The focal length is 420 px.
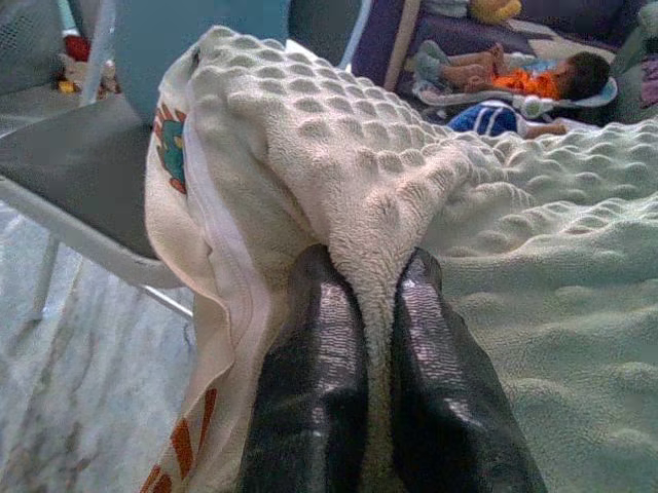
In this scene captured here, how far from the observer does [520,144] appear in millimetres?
194

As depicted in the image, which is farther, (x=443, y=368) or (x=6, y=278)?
(x=6, y=278)

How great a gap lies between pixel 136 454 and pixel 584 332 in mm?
829

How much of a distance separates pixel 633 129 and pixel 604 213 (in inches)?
3.11

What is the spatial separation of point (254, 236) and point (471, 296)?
2.35 inches

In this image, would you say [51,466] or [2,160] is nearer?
[2,160]

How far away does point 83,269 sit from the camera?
963 mm

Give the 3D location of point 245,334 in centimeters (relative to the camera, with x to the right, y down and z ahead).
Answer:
(-2.2, 2.1, 10.3)

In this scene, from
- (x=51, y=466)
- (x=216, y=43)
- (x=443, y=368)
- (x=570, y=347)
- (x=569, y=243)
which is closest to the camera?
(x=443, y=368)

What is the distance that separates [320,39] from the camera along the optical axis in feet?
1.884

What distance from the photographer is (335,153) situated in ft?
0.356

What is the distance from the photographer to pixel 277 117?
4.84 inches

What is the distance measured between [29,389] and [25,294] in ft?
0.750

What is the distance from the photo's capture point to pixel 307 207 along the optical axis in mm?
98

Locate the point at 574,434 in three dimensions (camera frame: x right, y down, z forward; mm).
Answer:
(45, 35, 79)

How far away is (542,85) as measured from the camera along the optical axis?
4.530ft

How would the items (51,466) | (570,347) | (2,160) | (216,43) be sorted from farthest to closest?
1. (51,466)
2. (2,160)
3. (216,43)
4. (570,347)

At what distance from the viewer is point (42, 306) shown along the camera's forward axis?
0.875 metres

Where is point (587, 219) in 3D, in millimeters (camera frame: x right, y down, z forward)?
(79, -9, 130)

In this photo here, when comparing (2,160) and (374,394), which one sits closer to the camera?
(374,394)

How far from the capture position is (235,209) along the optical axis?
12.1cm

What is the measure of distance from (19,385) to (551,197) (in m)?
0.944

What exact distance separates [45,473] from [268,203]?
2.711ft
